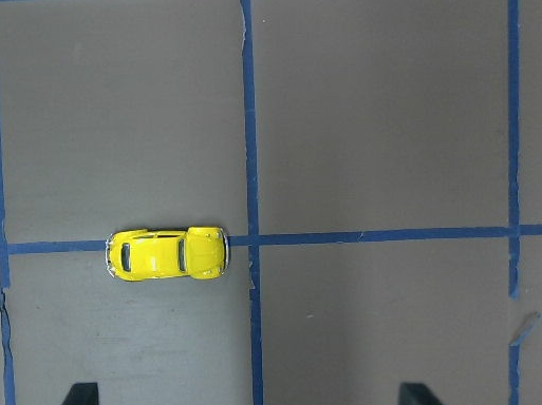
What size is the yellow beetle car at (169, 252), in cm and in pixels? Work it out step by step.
Real span ≈ 11.4 cm
Edge pixels: (106, 254), (228, 252)
Span in the image = √((228 − 106)² + (254 − 252)²) = 122 px
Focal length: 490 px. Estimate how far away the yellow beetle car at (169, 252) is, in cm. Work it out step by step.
Distance from the camera = focal length × real span / span in the image = 490 × 11.4 / 122 = 45.8 cm
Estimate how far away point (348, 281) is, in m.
0.463
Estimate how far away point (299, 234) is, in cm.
46.3
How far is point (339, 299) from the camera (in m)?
0.464
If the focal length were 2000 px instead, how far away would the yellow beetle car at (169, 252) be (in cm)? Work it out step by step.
Distance from the camera = focal length × real span / span in the image = 2000 × 11.4 / 122 = 186.9 cm
